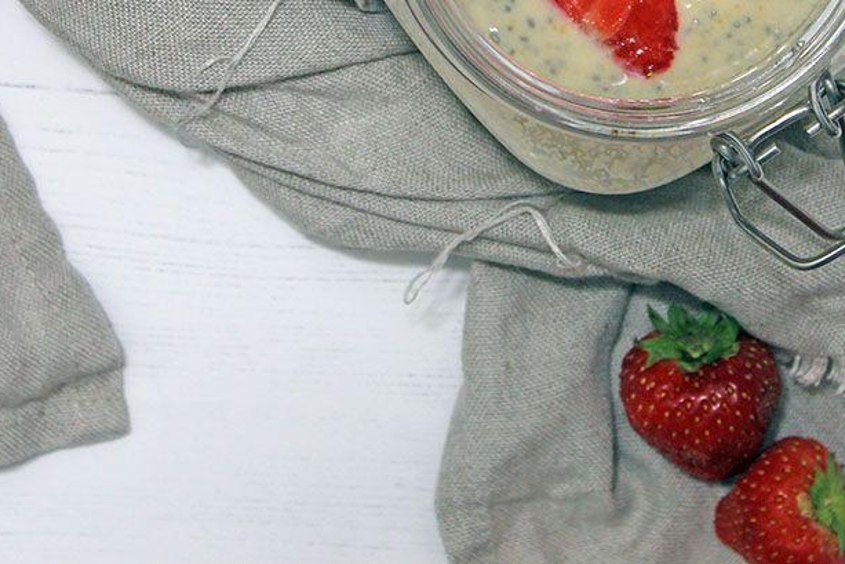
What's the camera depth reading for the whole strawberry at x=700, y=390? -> Roughly 49.2 cm.
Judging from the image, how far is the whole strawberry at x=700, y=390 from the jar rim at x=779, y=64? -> roughly 8.0 cm
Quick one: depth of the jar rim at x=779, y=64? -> I'd estimate 45.5 cm.
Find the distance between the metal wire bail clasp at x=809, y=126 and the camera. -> 45.4 cm.
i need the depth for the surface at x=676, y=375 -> It's about 49.6 cm away.
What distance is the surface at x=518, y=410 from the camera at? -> 50.4 cm from the camera.
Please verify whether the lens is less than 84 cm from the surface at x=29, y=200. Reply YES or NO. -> YES
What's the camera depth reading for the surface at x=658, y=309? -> About 51.7 cm.
